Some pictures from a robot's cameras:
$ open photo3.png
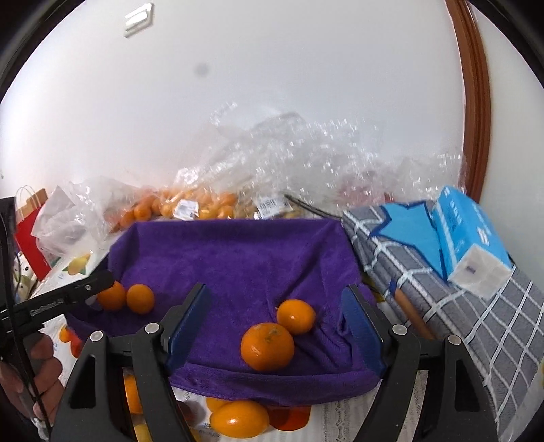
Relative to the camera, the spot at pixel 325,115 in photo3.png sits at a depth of 35.3 cm.
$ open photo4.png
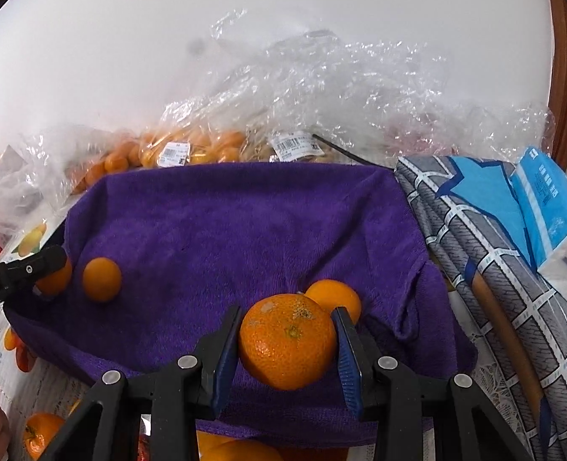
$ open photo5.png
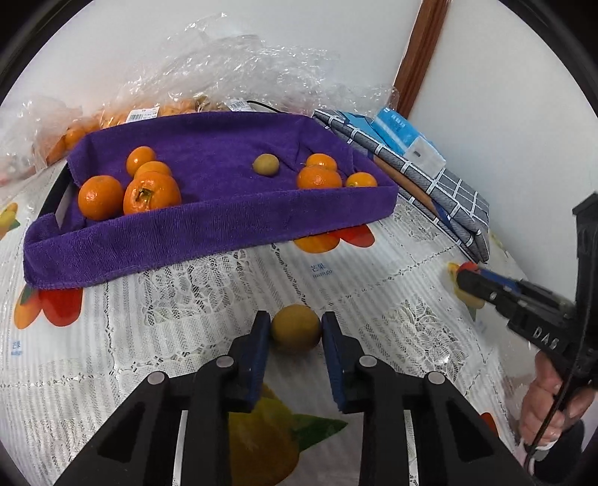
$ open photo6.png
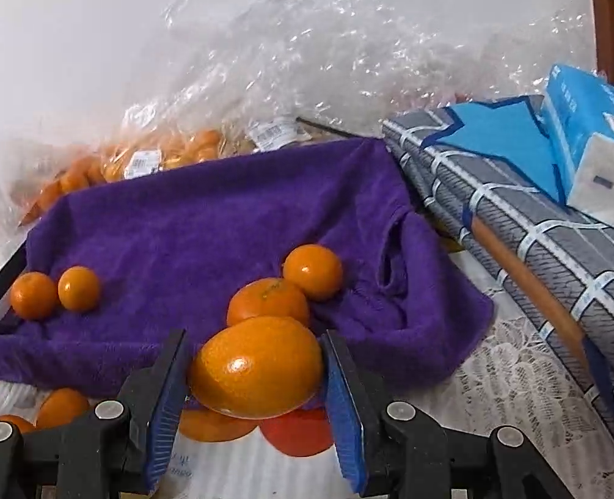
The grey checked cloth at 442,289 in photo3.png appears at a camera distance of 14.4 cm.
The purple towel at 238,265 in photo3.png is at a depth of 25.4 cm.
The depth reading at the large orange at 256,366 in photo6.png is 9.7 cm.
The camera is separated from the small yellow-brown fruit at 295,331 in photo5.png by 10.8 cm.
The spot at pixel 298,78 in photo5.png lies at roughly 36.1 cm from the camera.
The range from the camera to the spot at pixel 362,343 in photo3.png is 7.6 cm.
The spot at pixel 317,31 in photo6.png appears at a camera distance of 37.6 cm.
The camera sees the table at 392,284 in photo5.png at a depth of 17.2 cm.
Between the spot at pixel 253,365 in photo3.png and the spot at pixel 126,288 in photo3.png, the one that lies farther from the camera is the spot at pixel 126,288 in photo3.png.
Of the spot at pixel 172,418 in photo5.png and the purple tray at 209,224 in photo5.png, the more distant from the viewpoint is the purple tray at 209,224 in photo5.png.
